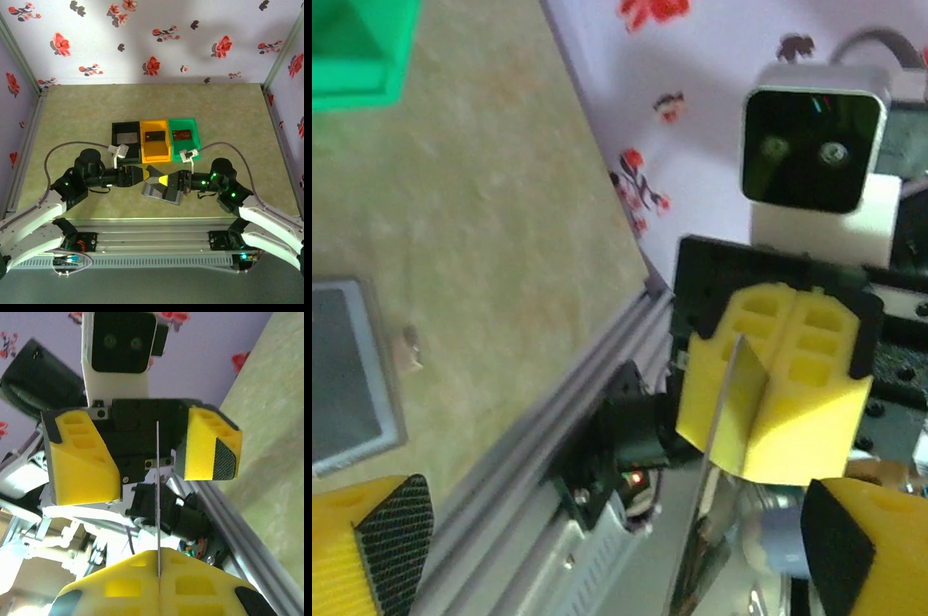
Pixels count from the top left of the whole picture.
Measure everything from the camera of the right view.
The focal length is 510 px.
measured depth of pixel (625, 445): 45 centimetres
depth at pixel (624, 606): 46 centimetres
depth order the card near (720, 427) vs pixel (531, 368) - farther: pixel (531, 368)
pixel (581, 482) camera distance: 43 centimetres
